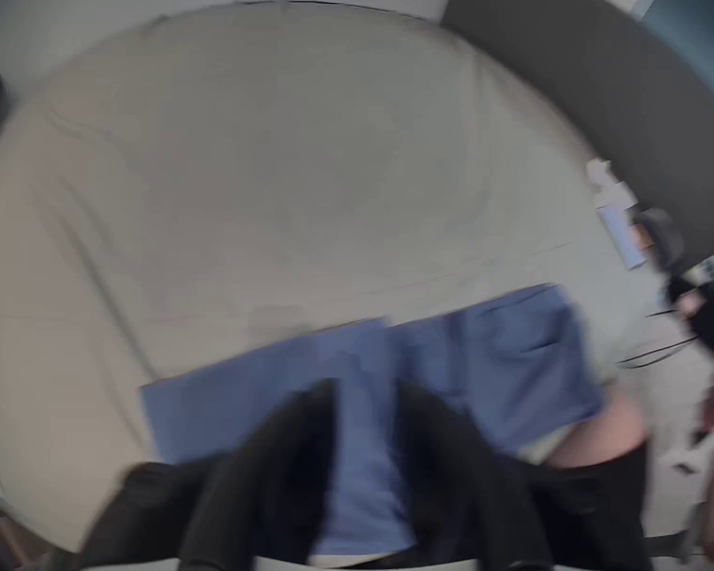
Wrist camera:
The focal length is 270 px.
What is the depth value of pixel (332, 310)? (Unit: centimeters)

25.8

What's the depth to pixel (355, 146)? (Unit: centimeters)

37.1

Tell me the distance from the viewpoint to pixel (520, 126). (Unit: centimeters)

47.9

